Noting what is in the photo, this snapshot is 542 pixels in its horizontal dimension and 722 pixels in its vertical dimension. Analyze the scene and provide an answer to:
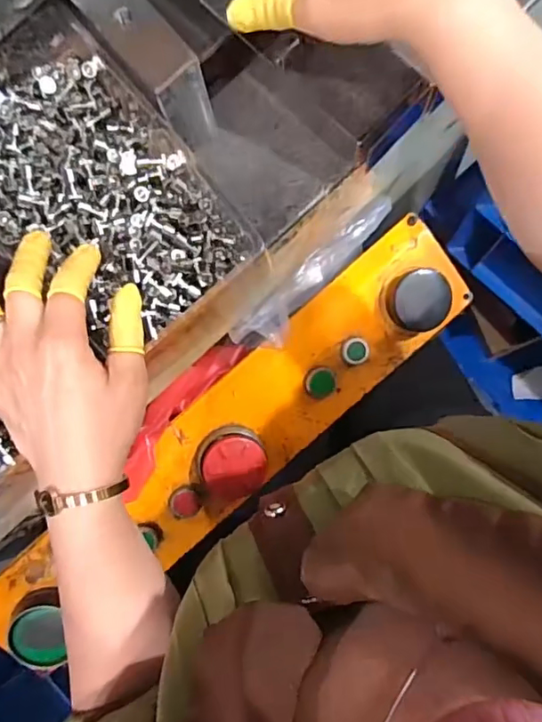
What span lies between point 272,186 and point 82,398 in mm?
209

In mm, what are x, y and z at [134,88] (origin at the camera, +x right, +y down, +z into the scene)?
(-86, -169, 368)

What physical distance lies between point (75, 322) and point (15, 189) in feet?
0.422

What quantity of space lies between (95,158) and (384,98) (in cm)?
20.6

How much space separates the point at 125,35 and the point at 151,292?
0.150 meters

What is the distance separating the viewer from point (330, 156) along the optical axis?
0.413m

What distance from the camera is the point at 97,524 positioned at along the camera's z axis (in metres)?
0.323

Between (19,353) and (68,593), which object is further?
(68,593)

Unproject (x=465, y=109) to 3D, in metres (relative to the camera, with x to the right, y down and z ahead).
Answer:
(0.110, -0.141, 0.327)

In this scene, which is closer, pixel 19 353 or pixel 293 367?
pixel 19 353

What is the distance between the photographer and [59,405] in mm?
304

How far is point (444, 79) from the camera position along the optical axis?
322 millimetres

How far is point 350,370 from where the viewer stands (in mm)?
572

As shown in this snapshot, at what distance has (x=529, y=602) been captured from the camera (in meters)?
0.179

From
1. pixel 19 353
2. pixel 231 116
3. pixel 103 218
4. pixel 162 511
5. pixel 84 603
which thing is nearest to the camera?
pixel 19 353

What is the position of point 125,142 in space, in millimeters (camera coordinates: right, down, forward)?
(-97, -143, 384)

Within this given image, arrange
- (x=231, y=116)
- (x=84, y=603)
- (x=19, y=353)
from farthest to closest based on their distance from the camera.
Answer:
(x=231, y=116) → (x=84, y=603) → (x=19, y=353)

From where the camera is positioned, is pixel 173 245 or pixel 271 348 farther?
pixel 271 348

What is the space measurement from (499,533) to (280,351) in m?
0.355

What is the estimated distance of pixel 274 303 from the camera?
0.527m

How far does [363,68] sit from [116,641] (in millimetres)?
436

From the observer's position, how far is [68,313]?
0.311 m

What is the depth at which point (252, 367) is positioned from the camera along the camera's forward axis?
0.555 metres
